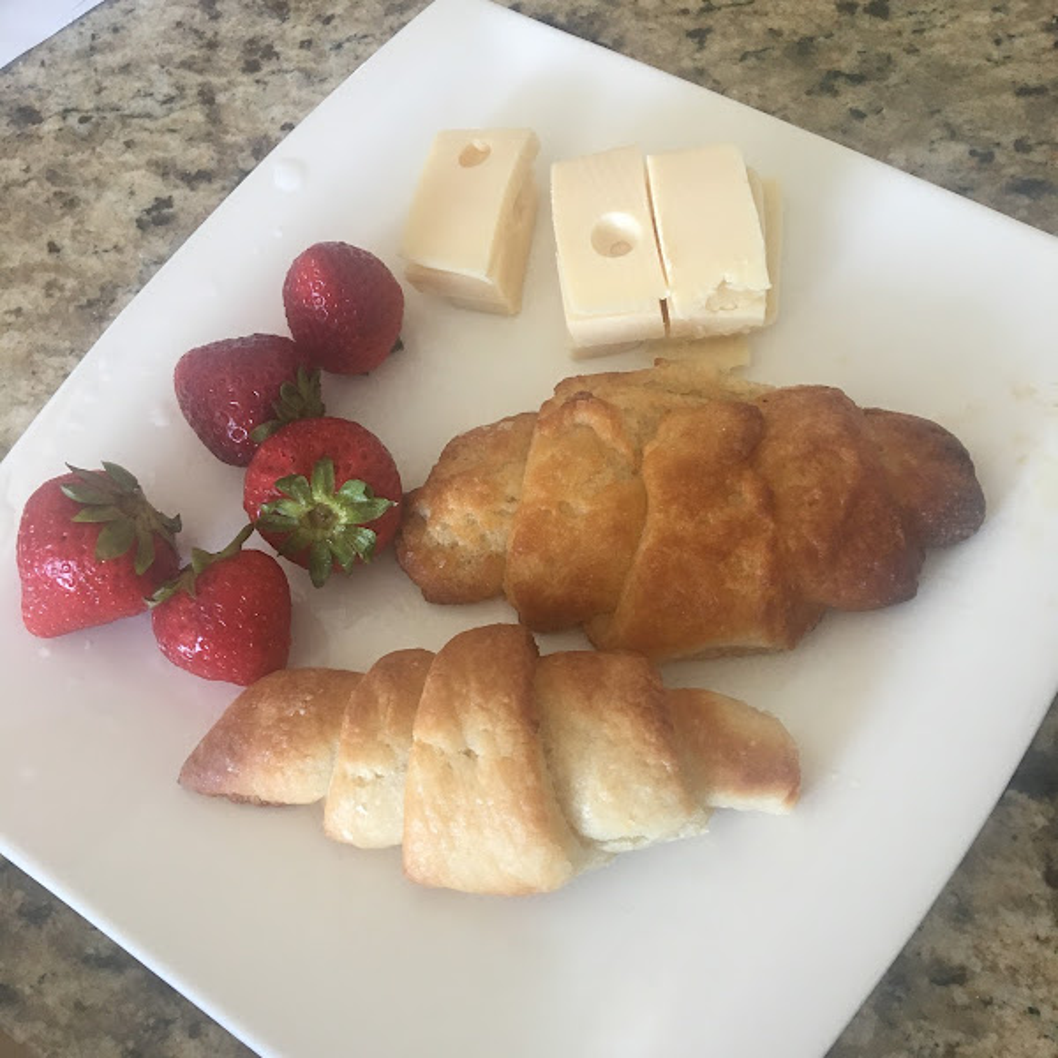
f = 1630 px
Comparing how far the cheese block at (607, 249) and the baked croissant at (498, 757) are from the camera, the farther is the cheese block.
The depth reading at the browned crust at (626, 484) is 36.1 centimetres.
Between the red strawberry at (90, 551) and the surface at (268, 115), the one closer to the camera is the red strawberry at (90, 551).
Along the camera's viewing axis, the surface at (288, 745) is 34.9 centimetres out.
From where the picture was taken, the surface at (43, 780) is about 36.4 centimetres away.
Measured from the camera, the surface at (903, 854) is 33.5 centimetres away.
